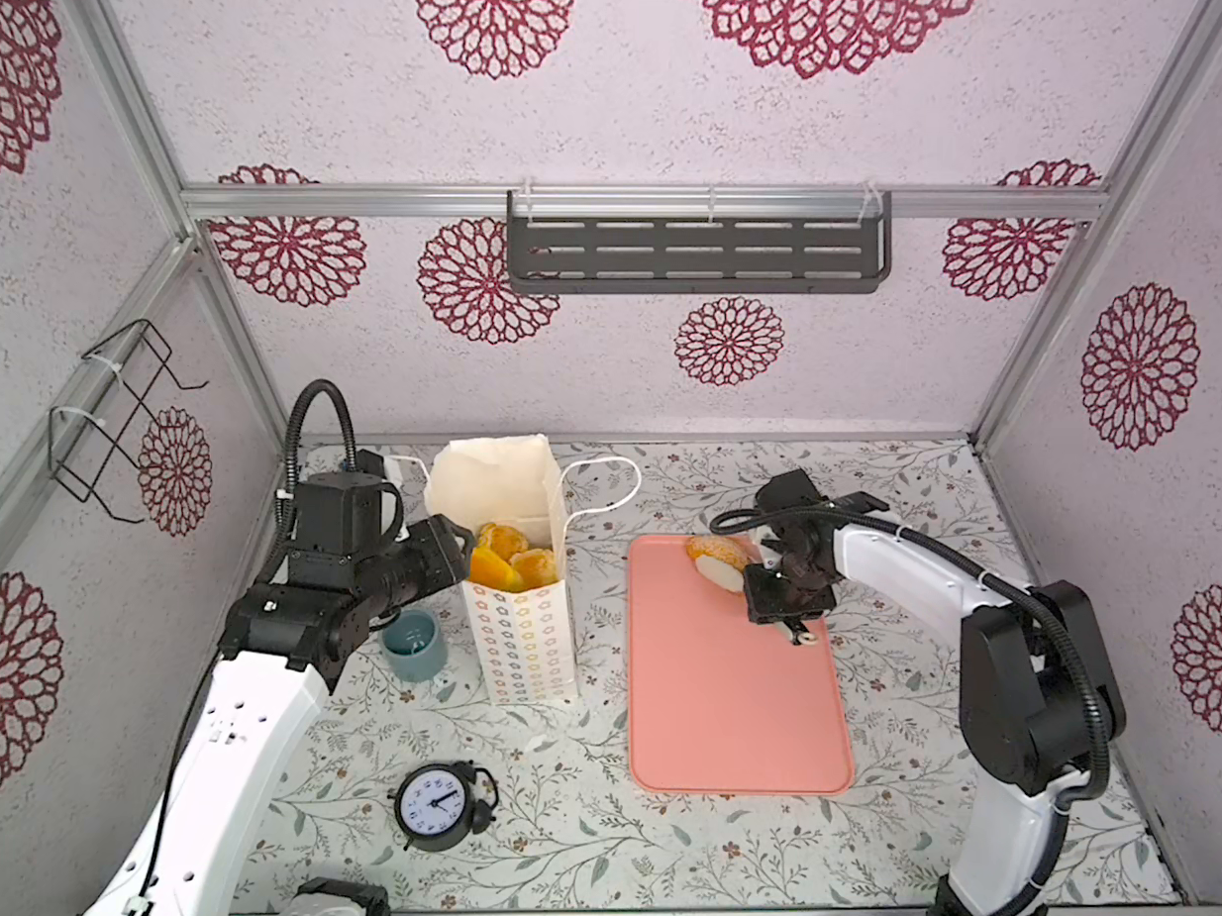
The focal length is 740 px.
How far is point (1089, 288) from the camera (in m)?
1.03
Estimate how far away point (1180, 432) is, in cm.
89.2
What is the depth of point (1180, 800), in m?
0.87
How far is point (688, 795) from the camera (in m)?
0.86
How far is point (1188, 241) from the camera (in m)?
0.86
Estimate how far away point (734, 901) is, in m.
0.79
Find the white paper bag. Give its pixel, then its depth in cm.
(476, 482), 90.4 cm
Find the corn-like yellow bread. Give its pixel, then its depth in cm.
(504, 540), 96.0 cm
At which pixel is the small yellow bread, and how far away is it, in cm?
(537, 567), 88.7 cm
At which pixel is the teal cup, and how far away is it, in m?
(416, 652), 0.906 m
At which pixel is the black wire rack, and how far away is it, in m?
(110, 403), 0.804 m
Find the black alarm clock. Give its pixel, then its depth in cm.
(439, 807), 82.8 cm
